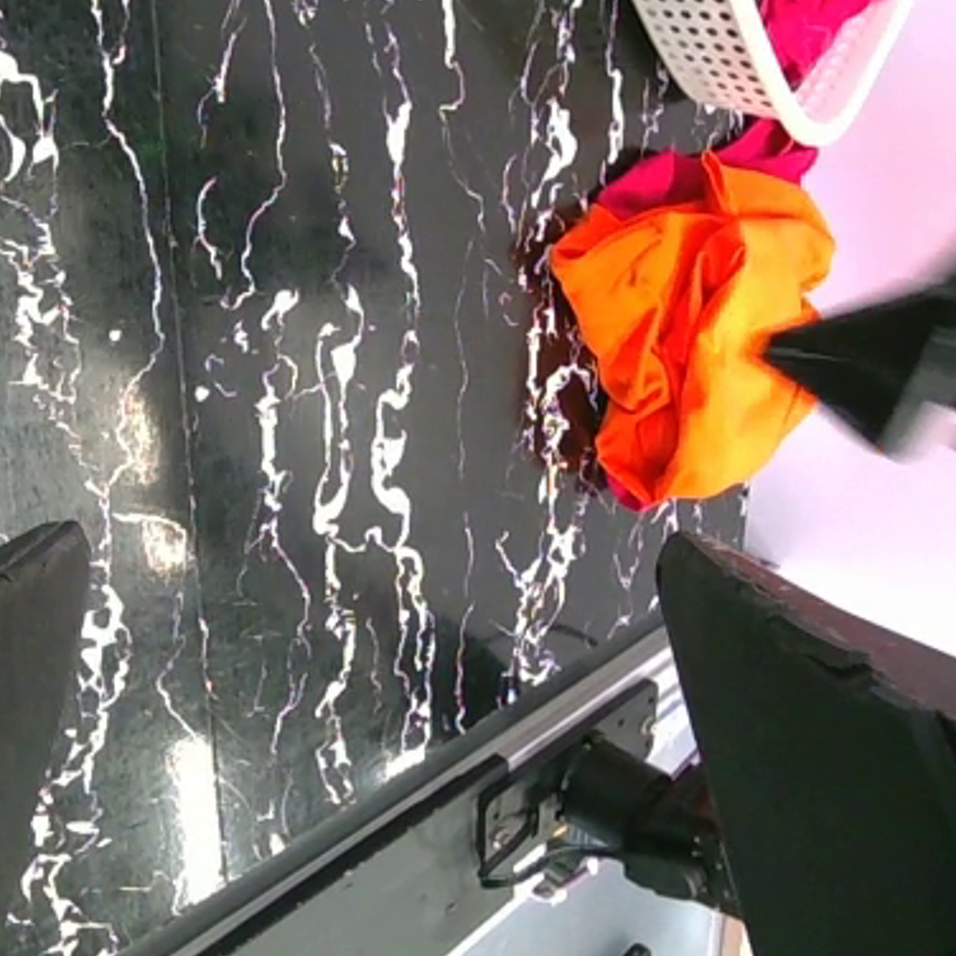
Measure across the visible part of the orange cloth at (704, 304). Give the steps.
Real size ≈ 17.9 cm
Endpoints: (679, 202), (747, 476)
Size in pixels = √((747 - 679)² + (476 - 202)²) = 282 px
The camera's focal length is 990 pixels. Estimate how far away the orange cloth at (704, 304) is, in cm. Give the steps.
Depth = focal length · real size / size in pixels = 990 · 17.9 / 282 = 62.8 cm
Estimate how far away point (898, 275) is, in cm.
76.3
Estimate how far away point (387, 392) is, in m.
0.50
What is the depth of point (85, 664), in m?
0.41
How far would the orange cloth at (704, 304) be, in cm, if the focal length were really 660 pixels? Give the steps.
Depth = focal length · real size / size in pixels = 660 · 17.9 / 282 = 41.9 cm
